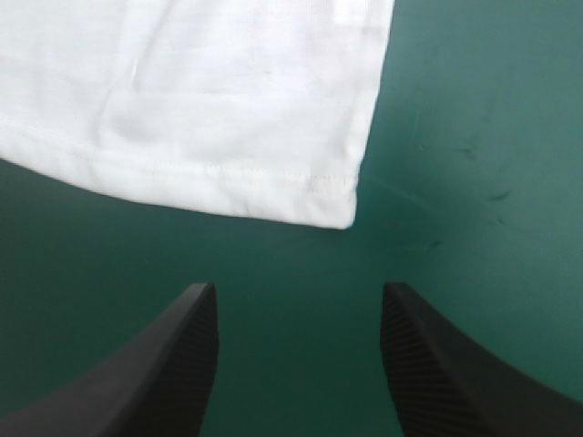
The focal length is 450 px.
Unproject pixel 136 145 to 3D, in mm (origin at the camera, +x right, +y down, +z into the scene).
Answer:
(-74, -25, 216)

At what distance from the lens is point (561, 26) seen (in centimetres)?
17.4

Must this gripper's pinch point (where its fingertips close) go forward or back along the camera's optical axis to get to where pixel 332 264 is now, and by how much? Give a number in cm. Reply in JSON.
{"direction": "forward", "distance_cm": 8.4}

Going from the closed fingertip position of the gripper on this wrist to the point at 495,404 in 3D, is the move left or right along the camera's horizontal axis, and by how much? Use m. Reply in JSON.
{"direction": "right", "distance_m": 0.029}

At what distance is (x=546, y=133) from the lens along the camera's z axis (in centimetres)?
18.0

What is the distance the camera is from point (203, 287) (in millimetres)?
115

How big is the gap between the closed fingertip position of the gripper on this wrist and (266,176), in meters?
0.087

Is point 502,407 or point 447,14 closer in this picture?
point 502,407

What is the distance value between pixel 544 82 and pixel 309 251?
0.388ft

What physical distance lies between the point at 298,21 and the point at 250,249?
0.105 meters

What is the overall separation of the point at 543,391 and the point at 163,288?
18.7 centimetres

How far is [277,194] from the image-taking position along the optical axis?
0.196 meters

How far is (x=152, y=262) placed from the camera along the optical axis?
22.5cm

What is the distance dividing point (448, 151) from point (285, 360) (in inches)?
4.85

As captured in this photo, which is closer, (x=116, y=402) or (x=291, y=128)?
(x=116, y=402)

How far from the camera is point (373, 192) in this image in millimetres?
197

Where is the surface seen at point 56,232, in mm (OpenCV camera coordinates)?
(-121, 18, 234)

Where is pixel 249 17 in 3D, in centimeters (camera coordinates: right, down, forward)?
(-1.8, -7.8, 19.5)

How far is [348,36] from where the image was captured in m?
0.188

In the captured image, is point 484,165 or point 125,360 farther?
point 484,165

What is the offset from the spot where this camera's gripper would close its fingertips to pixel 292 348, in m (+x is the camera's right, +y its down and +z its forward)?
(0.000, 0.040, 0.094)

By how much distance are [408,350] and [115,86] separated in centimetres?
18.0

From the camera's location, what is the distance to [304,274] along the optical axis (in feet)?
0.688

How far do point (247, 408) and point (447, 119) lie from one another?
16.7 cm

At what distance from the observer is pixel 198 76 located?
0.204 metres
